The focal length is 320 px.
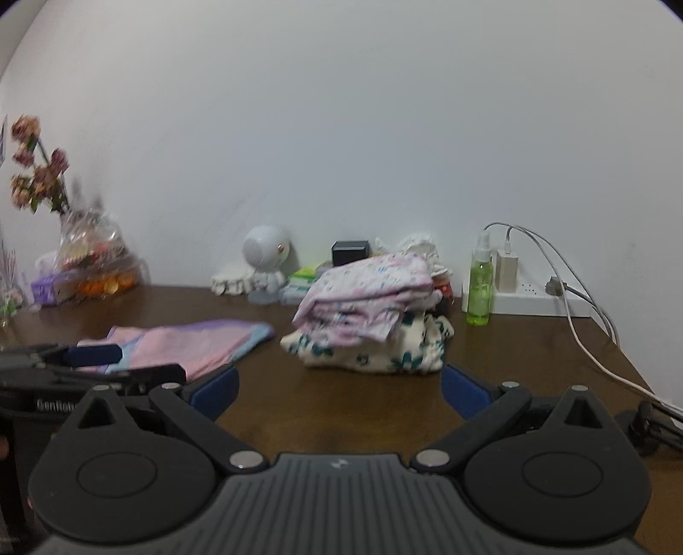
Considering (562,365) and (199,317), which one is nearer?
(562,365)

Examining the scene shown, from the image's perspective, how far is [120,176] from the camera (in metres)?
0.676

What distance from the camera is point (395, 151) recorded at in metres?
0.466

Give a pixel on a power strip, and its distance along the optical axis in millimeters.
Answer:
(538, 299), 408 millimeters

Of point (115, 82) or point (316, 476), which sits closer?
point (316, 476)

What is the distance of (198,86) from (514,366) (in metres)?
0.747

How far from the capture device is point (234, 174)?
57.3 cm

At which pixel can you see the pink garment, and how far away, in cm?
[192, 342], 38.4 cm

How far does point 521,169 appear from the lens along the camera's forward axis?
407 mm

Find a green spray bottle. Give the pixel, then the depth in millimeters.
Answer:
(480,286), 407 millimeters

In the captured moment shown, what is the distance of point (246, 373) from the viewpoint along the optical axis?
0.338 m

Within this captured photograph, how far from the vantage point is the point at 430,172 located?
45.9 cm

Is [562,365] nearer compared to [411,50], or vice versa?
[562,365]

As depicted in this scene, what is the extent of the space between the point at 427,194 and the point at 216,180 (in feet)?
1.357

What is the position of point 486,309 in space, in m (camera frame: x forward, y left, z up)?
(0.410, -0.200, -0.028)

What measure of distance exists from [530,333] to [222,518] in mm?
427

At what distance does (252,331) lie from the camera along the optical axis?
0.416m

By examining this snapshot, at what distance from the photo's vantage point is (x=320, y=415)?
268mm

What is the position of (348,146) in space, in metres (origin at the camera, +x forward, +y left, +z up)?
(0.488, -0.012, 0.235)

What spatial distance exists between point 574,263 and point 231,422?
0.523 meters
